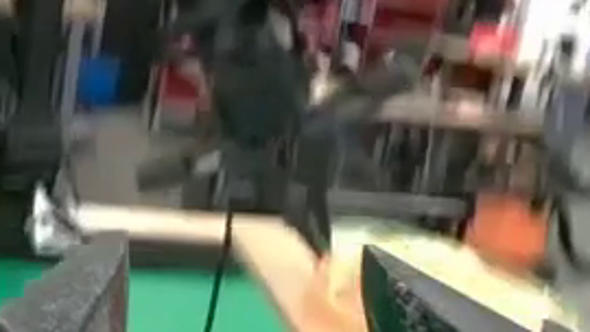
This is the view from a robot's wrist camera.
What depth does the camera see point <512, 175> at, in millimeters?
Point <512, 175> sits about 3381 millimeters away.
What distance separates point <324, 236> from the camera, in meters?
0.454 meters or so.
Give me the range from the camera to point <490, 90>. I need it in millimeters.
4160 millimeters.
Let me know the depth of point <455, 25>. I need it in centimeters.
458.9 centimeters, roughly.
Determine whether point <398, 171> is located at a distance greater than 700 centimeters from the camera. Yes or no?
no
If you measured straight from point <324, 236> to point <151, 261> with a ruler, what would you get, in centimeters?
My estimate is 37.6 centimeters.
